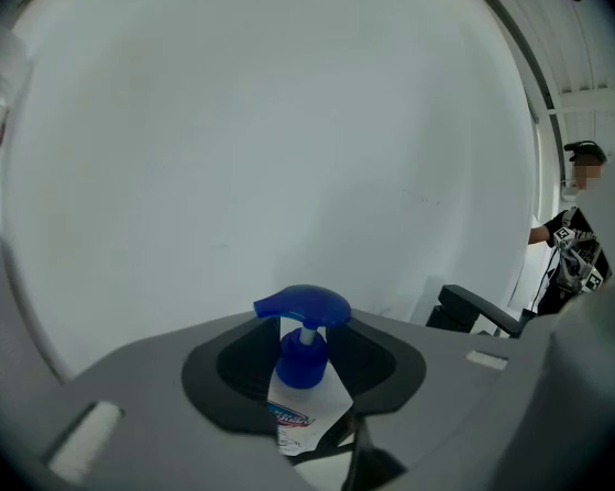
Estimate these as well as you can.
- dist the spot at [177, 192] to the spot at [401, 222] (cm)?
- 21.0 cm
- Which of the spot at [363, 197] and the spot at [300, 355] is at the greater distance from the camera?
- the spot at [363, 197]
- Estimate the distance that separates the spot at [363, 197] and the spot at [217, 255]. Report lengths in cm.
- 13.8 cm
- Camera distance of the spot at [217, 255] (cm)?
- 12.6 cm
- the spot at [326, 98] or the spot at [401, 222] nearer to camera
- the spot at [326, 98]
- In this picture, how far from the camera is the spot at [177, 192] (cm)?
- 10.5 cm
